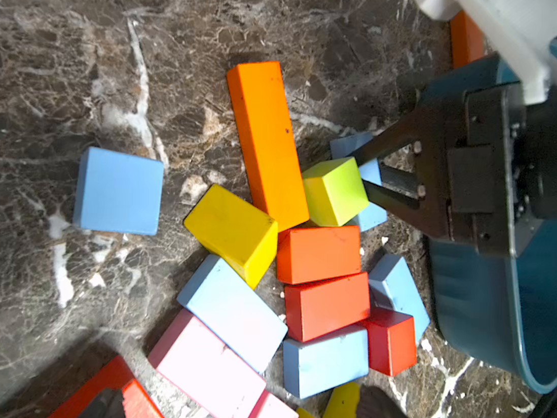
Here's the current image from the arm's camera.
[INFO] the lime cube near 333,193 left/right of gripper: Right.
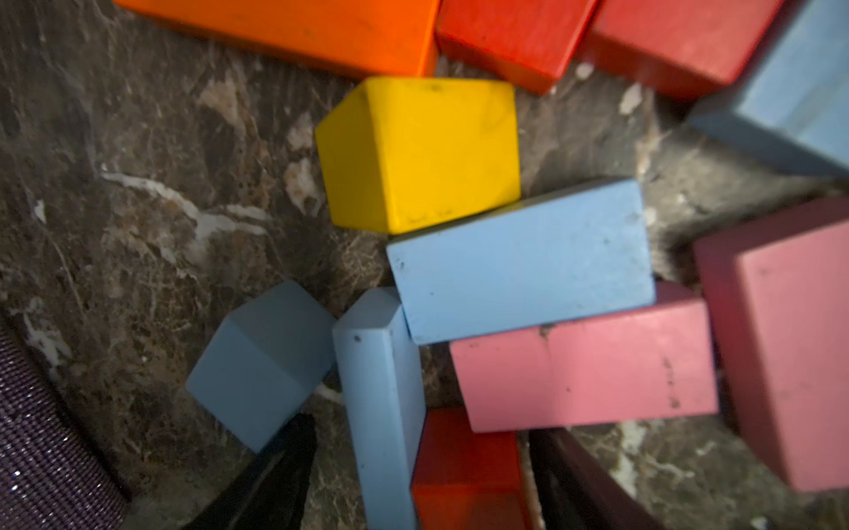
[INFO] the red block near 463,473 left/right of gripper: Right.
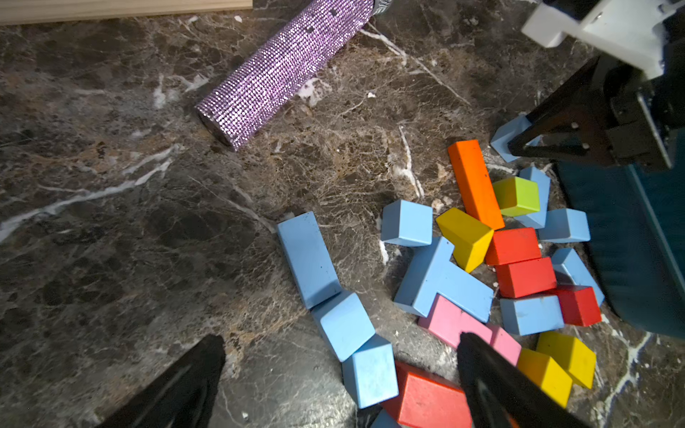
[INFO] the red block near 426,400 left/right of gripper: Right.
